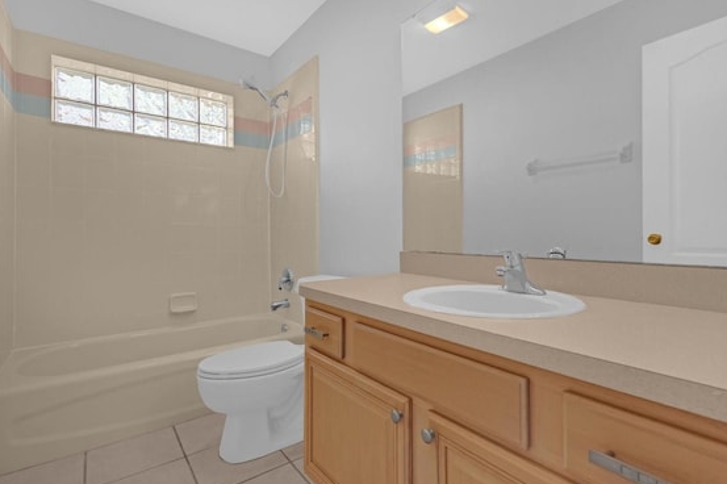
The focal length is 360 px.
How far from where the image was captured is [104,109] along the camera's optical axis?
7.91ft

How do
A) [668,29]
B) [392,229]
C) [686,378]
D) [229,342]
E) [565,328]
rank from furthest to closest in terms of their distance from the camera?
[229,342]
[392,229]
[668,29]
[565,328]
[686,378]

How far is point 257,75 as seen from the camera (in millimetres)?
2909

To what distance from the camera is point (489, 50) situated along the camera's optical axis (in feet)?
4.26

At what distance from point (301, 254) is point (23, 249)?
5.07 ft

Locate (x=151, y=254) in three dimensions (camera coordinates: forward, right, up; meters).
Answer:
(2.55, -1.42, -0.08)

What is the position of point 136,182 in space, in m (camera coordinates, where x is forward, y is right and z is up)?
(2.49, -1.50, 0.40)

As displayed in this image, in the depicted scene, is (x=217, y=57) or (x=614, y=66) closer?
(x=614, y=66)

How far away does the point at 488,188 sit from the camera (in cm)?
131

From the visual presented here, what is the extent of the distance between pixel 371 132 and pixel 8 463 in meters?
2.17

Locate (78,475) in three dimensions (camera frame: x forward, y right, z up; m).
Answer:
(1.62, -1.19, -0.98)

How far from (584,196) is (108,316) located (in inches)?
107

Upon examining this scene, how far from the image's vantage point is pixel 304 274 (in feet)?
8.22

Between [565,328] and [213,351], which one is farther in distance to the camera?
[213,351]

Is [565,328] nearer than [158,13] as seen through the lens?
Yes

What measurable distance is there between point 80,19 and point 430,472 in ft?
10.0

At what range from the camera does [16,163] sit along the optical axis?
84.6 inches

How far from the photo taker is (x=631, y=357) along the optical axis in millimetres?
519

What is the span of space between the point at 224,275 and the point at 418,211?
1.82 metres

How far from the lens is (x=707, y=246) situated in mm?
822

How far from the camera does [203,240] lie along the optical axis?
274cm

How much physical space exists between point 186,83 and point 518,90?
7.84 ft

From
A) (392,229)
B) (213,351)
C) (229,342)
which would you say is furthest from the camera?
(229,342)
